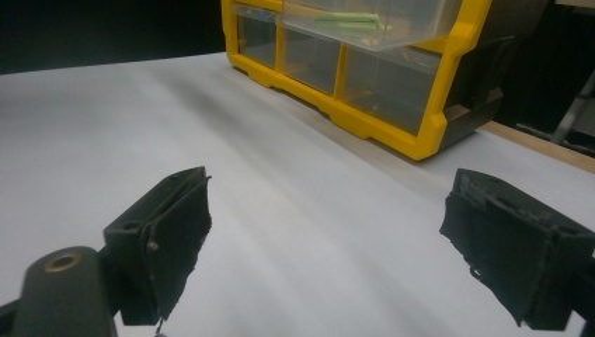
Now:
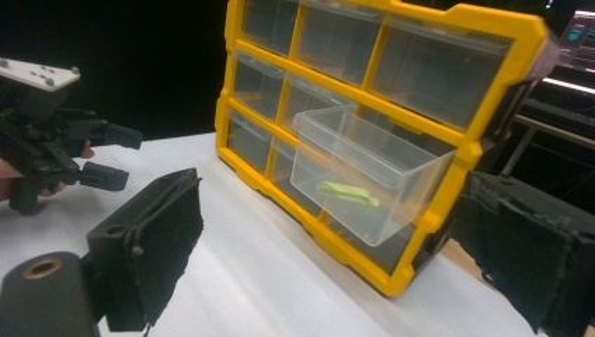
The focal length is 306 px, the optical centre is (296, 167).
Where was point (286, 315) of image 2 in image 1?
[293, 176]
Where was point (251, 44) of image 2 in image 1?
out of view
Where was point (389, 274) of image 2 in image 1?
[415, 135]
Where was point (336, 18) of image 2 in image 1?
out of view
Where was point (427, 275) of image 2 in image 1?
[469, 148]
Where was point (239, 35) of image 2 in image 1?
out of view
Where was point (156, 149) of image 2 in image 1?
[169, 65]
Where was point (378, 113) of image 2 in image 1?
out of view
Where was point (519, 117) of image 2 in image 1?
out of view
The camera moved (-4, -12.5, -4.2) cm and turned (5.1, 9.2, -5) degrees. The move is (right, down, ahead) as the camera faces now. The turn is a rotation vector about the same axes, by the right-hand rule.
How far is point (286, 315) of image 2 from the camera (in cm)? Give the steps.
In image 1: (293, 176)
Lens distortion: small
With the camera's turn undone = (293, 176) rotated by (-5.1, -9.2, 5) degrees = (241, 201)
Shift in y = 201 - 315 = -114 px
Pixels from centre = 201 - 167 = 34 px
Depth = (focal length × move down - pixels from centre × move ahead) / shift = (306 × (-12.5) - 34 × (-4.2)) / (-114) = (-3825 - (-142.8)) / (-114) = -3682.2 / (-114) = 32.3 cm
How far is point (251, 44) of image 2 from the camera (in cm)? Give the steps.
In image 1: out of view, so can't triangulate
Estimated depth ≈ 45.8 cm
